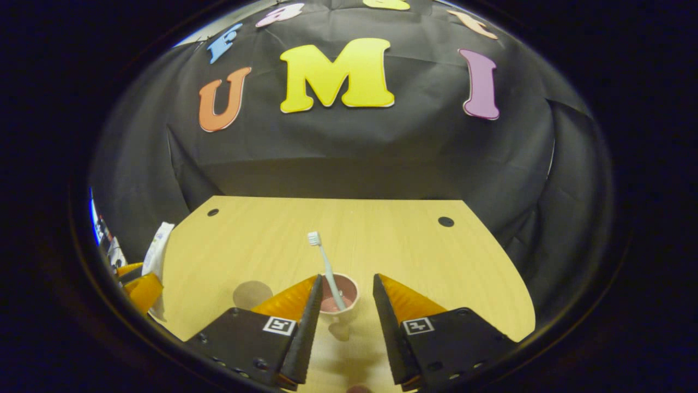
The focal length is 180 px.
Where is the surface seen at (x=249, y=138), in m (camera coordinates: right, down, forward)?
(-0.345, -0.244, 0.491)

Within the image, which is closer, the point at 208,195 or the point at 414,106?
the point at 414,106

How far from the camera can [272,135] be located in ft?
1.613

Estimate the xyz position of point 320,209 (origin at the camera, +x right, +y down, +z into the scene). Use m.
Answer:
(-0.092, 0.029, 0.541)

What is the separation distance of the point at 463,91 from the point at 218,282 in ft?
2.848

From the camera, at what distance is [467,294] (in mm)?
245

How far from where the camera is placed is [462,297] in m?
0.243

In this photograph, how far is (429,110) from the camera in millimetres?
409

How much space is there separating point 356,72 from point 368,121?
0.188 m

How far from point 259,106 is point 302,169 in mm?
299

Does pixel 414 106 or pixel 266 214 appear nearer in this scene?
pixel 414 106

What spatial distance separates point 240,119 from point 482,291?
88.9 cm

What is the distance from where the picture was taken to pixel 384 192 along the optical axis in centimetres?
57.6

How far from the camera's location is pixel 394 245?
1.305ft

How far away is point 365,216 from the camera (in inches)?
19.91

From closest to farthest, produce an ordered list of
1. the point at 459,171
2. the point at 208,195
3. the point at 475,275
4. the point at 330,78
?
the point at 475,275 < the point at 330,78 < the point at 459,171 < the point at 208,195

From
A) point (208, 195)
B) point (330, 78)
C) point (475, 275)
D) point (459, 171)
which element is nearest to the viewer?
point (475, 275)

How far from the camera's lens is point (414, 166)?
0.512 m

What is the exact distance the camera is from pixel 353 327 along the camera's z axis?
0.218 m

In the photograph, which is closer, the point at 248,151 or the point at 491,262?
the point at 491,262

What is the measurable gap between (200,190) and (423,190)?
0.977 m

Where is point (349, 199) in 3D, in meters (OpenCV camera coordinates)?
(-0.003, -0.006, 0.594)

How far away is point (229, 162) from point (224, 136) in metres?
0.119
